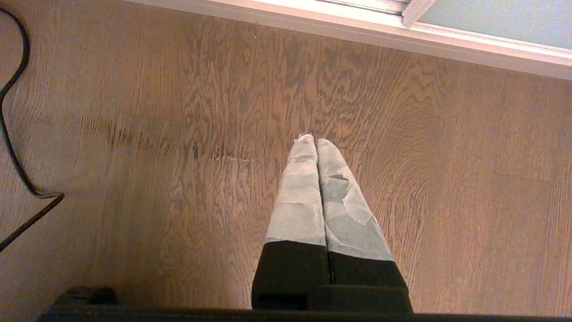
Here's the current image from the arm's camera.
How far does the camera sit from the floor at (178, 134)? 55.6 centimeters.
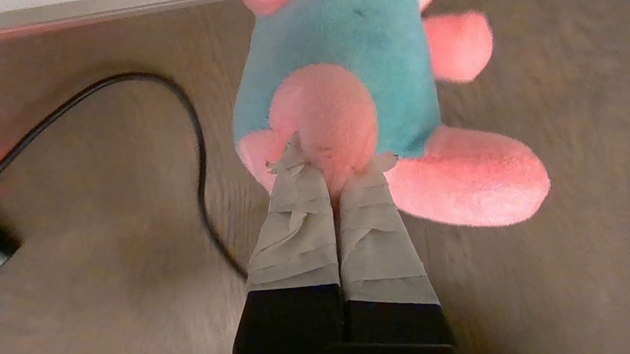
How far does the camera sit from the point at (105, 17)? 43.2 centimeters.
